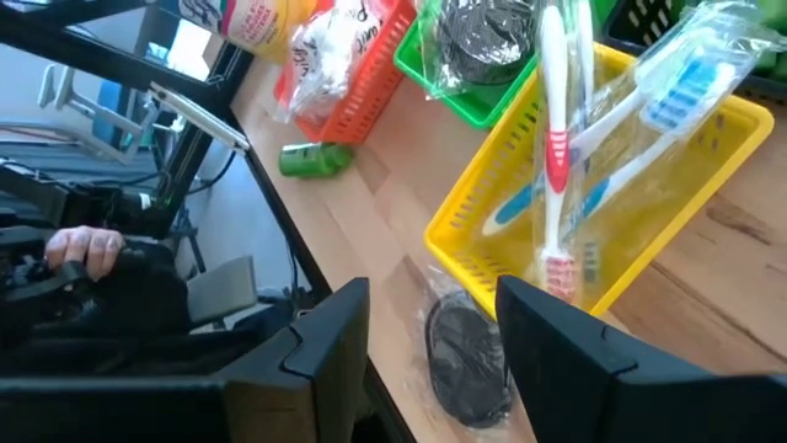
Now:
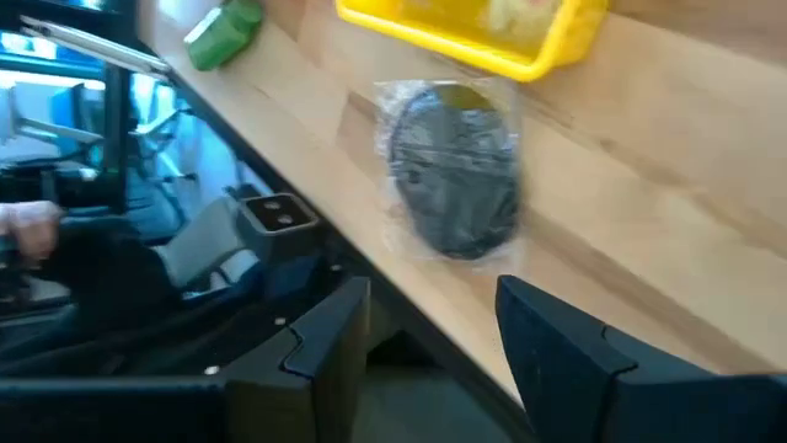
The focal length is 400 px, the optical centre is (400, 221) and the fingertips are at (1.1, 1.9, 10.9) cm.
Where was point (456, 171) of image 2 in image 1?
[474, 361]
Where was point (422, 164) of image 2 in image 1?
[450, 343]
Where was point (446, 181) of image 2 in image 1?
[465, 364]
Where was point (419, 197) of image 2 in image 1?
[441, 365]
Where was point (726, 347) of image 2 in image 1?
out of view
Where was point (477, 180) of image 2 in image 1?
[487, 375]
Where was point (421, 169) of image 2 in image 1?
[448, 346]
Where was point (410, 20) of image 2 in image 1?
[471, 257]
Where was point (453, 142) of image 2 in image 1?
[476, 340]
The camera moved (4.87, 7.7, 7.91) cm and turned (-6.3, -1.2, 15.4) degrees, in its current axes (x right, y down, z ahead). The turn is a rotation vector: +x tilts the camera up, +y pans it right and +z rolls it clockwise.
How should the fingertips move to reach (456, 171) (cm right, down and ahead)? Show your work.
Match in image 1: (474, 361)
Lens distortion: small
Without the rotation = (474, 361) rotated by (6.3, 1.2, -15.4) degrees = (508, 289)
Shift in y = 289 - 171 = 118 px
Pixels from centre = 289 - 221 = 68 px
Depth = (focal length · move down - pixels from centre · move ahead) / shift = (400 · 7.7 - 68 · 7.91) / 118 = (3080 - 537.88) / 118 = 2542.12 / 118 = 21.5 cm
Right of the camera = (x - centre x) · depth / focal length = (456 - 400) · 21.5 / 400 = 3.0 cm
Down from the camera = (y - centre y) · depth / focal length = (171 - 221) · 21.5 / 400 = -2.7 cm
From the fingertips = (right, down, depth) - fingertips = (3.0, -2.7, 21.5) - (1.1, 1.9, 10.9) = (1.9, -4.6, 10.6) cm
Is that point where the fingertips would close? no
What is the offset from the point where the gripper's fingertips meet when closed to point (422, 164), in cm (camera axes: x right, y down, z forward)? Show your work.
Match in image 1: (450, 343)
Lens distortion: small
Without the rotation = (450, 343) rotated by (6.3, 1.2, -15.4) degrees = (481, 279)
Shift in y = 279 - 164 = 115 px
Pixels from centre = 279 - 221 = 58 px
Depth = (focal length · move down - pixels from centre · move ahead) / shift = (400 · 7.7 - 58 · 7.91) / 115 = (3080 - 458.78) / 115 = 2621.22 / 115 = 22.8 cm
Right of the camera = (x - centre x) · depth / focal length = (422 - 400) · 22.8 / 400 = 1.3 cm
Down from the camera = (y - centre y) · depth / focal length = (164 - 221) · 22.8 / 400 = -3.2 cm
From the fingertips = (right, down, depth) - fingertips = (1.3, -3.2, 22.8) - (1.1, 1.9, 10.9) = (0.2, -5.1, 11.9) cm
Is that point where the fingertips would close? no
